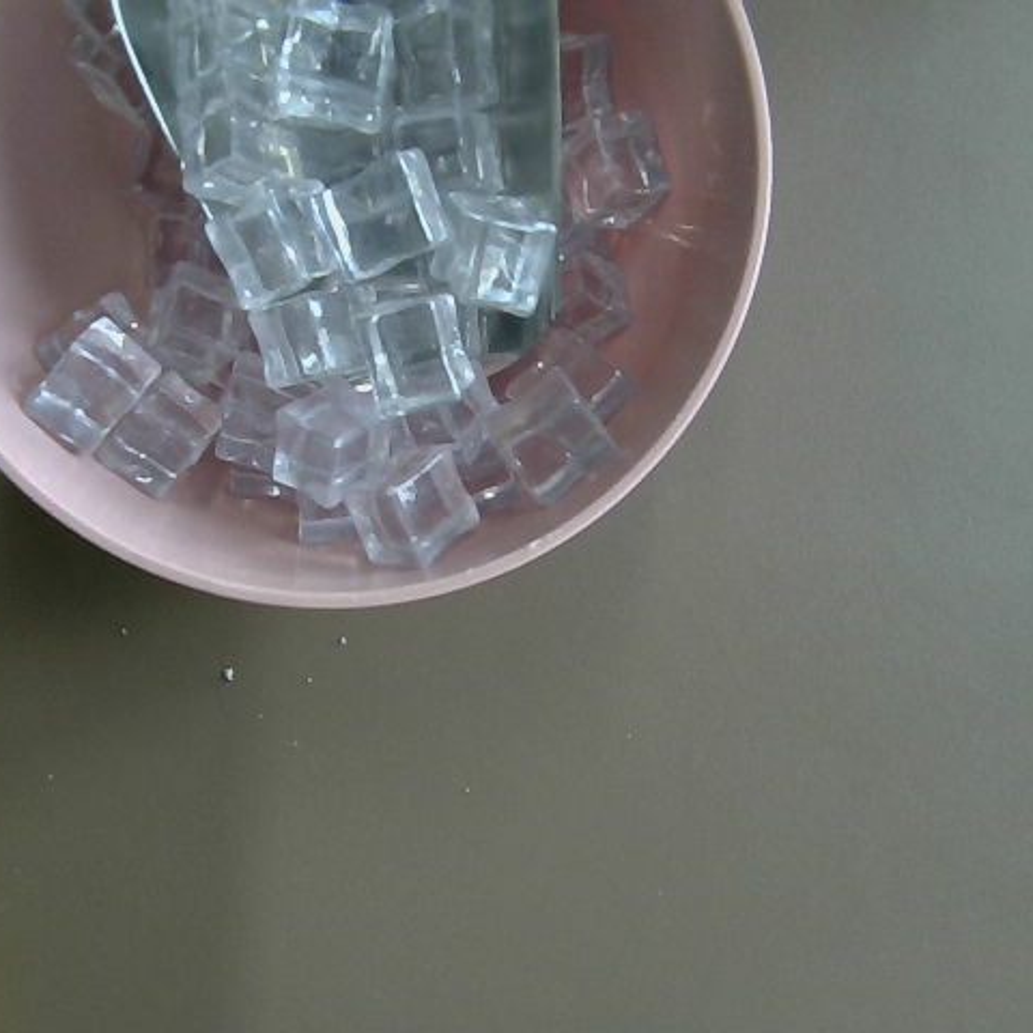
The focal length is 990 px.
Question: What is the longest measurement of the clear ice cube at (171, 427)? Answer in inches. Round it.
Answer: 1 inch

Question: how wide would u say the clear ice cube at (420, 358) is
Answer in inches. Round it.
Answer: 1 inch

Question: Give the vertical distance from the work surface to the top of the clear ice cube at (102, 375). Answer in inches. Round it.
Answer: 3 inches

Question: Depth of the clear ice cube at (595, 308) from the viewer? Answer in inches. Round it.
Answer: 11 inches

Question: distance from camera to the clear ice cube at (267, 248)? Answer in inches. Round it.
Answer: 9 inches

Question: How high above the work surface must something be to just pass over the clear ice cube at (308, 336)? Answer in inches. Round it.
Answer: 3 inches

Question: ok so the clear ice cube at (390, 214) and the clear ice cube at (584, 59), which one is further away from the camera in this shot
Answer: The clear ice cube at (584, 59)

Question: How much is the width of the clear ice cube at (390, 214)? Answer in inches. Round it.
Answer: 1 inch

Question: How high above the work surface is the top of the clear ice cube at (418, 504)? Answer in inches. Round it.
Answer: 3 inches

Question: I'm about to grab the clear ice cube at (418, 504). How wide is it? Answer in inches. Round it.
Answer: 1 inch

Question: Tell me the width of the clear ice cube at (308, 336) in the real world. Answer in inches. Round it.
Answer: 1 inch

